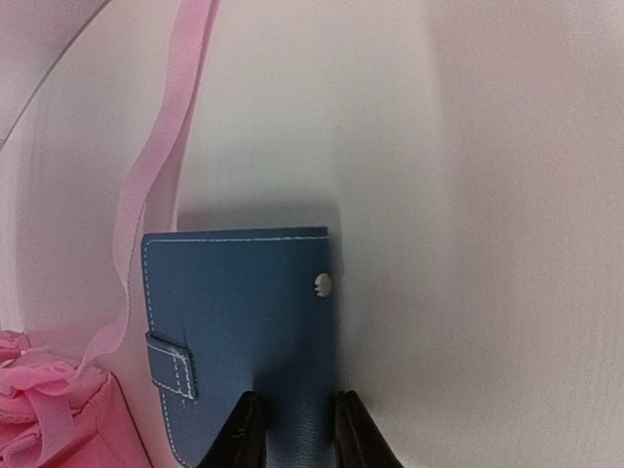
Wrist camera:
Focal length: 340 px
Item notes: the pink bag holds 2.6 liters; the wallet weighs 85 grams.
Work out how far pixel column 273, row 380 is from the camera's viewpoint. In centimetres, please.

~8.7 cm

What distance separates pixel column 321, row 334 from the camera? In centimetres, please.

~8.5 cm

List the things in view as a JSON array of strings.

["blue wallet", "pink bag", "pink strap", "white surface", "black gripper fingers"]

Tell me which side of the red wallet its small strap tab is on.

The wallet is blue; the tab is on its left side.

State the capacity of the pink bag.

The pink bag holds 2.6 liters.

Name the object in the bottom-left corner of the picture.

A pink fabric bag

